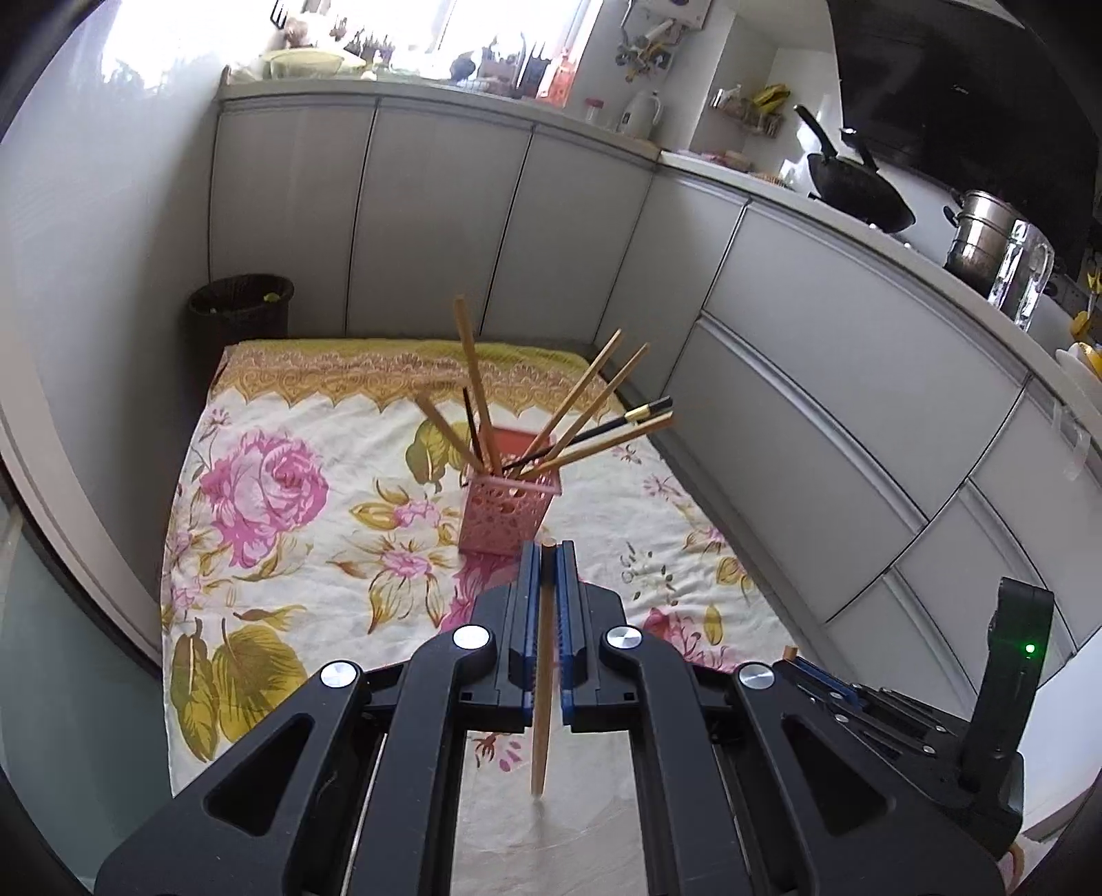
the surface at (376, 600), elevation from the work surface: 0.0 cm
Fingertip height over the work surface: 21.8 cm
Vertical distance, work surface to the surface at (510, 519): 5.1 cm
